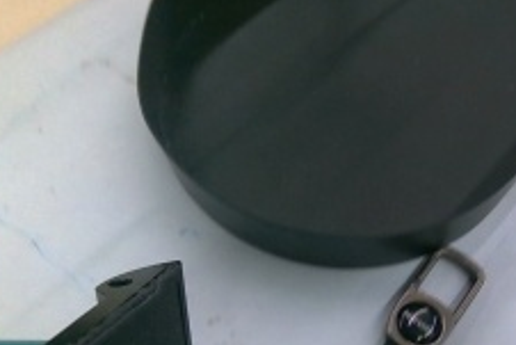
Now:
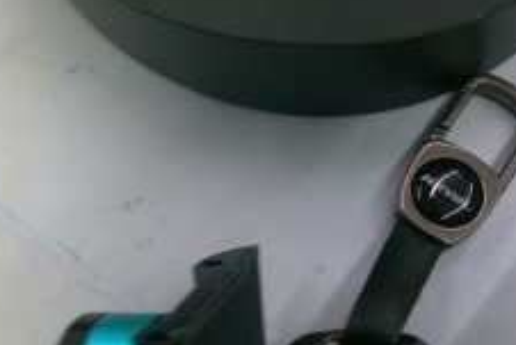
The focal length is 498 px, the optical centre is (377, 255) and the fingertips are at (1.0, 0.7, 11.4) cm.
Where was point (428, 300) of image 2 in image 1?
out of view
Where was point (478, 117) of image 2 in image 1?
[441, 273]
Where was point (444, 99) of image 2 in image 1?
[420, 260]
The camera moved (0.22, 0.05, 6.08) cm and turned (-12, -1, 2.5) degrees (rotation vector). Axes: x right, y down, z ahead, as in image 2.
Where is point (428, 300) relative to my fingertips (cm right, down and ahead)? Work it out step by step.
In image 1: out of view, so can't triangulate
Depth ≈ 11.2 cm
Right of the camera = (x - centre x) × depth / focal length = (428 - 377) × 11.2 / 498 = 1.1 cm
Down from the camera = (y - centre y) × depth / focal length = (300 - 255) × 11.2 / 498 = 1.0 cm
Offset = (right, down, depth) - fingertips = (1.1, 1.0, 11.2) - (1.0, 0.7, 11.4) = (0.1, 0.3, -0.2) cm
Would the fingertips close on that exact spot? yes
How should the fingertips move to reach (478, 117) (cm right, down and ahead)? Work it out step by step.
In image 1: (441, 273)
Lens distortion: small
Corrected for the turn = (441, 273) rotated by (12, 1, -2.5) degrees = (449, 165)
Parallax in y = 165 - 117 = 48 px
Pixels from centre = 165 - 255 = -90 px
Depth = (focal length × move down - pixels from centre × move ahead) / parallax = (498 × 0.05 - (-90) × 6.08) / 48 = (24.9 - (-547.2)) / 48 = 572.1 / 48 = 11.9 cm
Right of the camera = (x - centre x) × depth / focal length = (478 - 377) × 11.9 / 498 = 2.4 cm
Down from the camera = (y - centre y) × depth / focal length = (117 - 255) × 11.9 / 498 = -3.3 cm
Offset = (right, down, depth) - fingertips = (2.4, -3.3, 11.9) - (1.0, 0.7, 11.4) = (1.4, -4.0, 0.5) cm
Would the fingertips close on that exact spot? no
